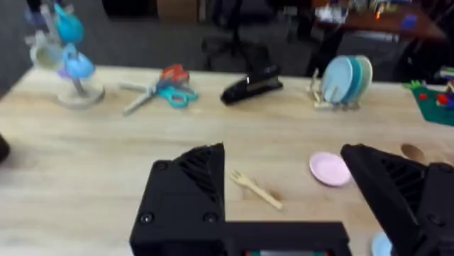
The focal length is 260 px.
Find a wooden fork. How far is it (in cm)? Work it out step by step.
Pixel: (256, 188)
Endpoints: (230, 172), (282, 205)
Apparent size = √((282 - 230)² + (205 - 172)²) = 62 px
True size ≈ 11.2 cm
Depth = focal length · true size / apparent size = 260 · 11.2 / 62 = 47.0 cm
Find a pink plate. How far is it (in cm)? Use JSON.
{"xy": [330, 169], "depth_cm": 51.7}
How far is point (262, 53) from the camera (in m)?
2.542
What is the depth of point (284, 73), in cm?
230.0
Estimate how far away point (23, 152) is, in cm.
49.7
